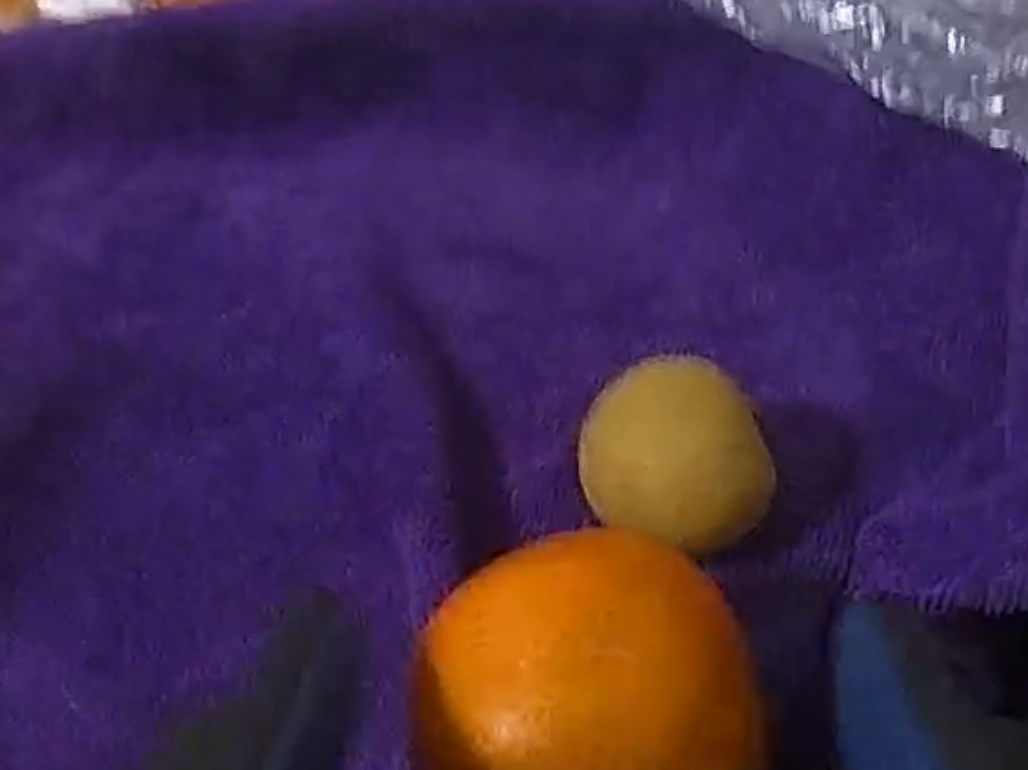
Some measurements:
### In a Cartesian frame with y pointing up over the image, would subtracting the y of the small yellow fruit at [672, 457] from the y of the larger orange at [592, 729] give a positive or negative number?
negative

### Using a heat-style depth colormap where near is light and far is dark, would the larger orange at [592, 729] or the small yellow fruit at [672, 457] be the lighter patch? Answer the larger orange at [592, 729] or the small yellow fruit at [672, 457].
the larger orange

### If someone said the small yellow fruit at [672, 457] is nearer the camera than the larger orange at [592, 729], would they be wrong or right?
wrong

